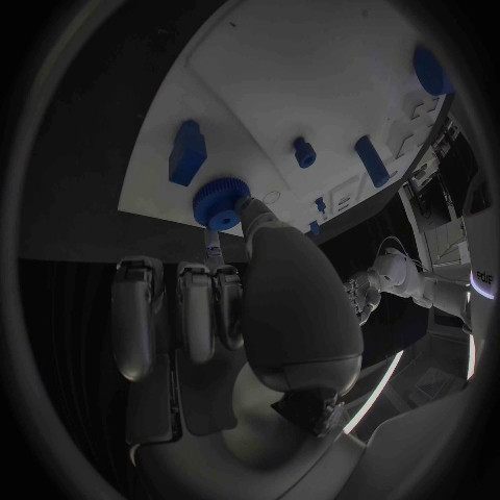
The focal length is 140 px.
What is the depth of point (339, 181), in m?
0.173
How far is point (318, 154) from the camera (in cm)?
9.8
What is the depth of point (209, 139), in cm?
7.9
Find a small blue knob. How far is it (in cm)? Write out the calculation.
Location: (304, 153)
Opposite edges: (296, 138), (310, 164)
Span in the image = sqrt((310 - 296)^2 + (164 - 138)^2) = 30 px
Physical span ≈ 1.7 cm
Distance = focal length * physical span / span in the image = 140 * 1.7 / 30 = 7.9 cm
